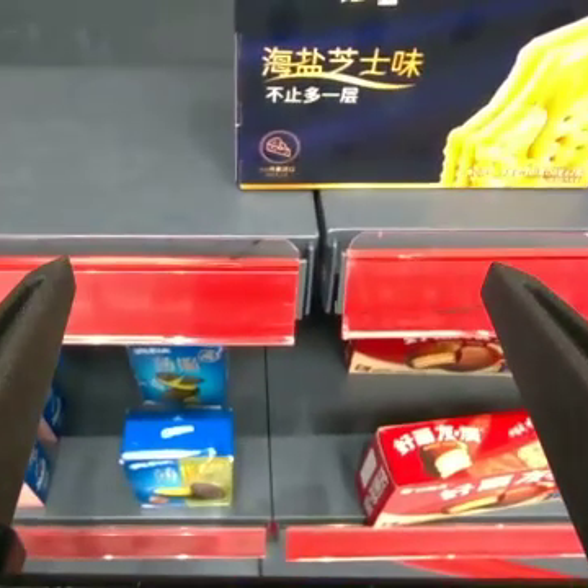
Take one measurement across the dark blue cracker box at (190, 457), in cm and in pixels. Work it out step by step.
Real size ≈ 9.9 cm
Opposite edges: (121, 459), (232, 456)
Size in pixels = √((232 − 121)² + (459 − 456)²) = 111 px
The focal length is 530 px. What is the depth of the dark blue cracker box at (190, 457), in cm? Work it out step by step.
Depth = focal length × real size / size in pixels = 530 × 9.9 / 111 = 47.3 cm
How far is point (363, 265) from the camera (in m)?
0.228
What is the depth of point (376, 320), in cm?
23.9
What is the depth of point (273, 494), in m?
0.590
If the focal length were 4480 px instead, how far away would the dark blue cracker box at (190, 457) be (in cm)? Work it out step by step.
Depth = focal length × real size / size in pixels = 4480 × 9.9 / 111 = 399.6 cm
